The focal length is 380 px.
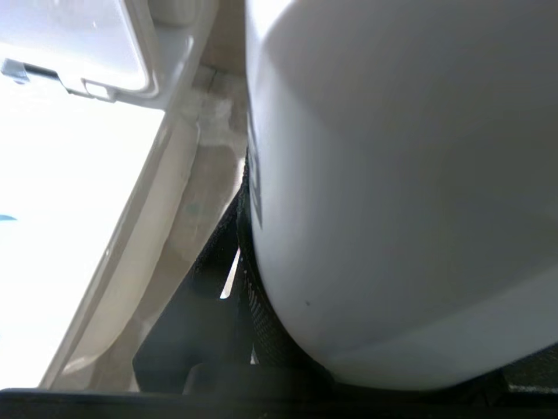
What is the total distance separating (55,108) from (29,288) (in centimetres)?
21.5

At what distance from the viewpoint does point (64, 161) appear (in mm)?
376

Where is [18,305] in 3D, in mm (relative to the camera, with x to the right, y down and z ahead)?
(-297, 109, 450)

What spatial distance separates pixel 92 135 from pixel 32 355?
208 millimetres

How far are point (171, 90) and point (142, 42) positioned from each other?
7.1cm

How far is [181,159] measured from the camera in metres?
0.771

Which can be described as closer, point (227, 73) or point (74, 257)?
point (74, 257)

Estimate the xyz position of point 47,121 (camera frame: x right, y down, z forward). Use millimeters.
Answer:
(-220, -84, 376)

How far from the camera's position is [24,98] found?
1.227 feet

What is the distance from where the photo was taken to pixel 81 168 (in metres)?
0.378

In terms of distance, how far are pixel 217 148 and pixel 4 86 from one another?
0.507 meters

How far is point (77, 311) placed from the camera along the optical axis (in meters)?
0.363

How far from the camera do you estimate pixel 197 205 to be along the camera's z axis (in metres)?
0.815

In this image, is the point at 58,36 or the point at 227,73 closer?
the point at 58,36

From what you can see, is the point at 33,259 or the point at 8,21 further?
the point at 33,259

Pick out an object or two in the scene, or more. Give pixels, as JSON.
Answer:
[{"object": "white cleaner bottle", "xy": [429, 145]}]

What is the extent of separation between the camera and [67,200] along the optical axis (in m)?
0.374

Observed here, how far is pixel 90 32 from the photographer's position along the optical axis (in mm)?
313
